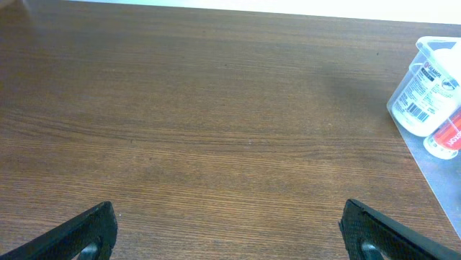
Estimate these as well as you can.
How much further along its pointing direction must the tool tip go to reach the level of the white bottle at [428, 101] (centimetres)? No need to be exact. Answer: 19 cm
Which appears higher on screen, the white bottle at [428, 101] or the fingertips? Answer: The white bottle at [428, 101]
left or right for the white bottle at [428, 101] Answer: Right
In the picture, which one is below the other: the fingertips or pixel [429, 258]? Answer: Pixel [429, 258]
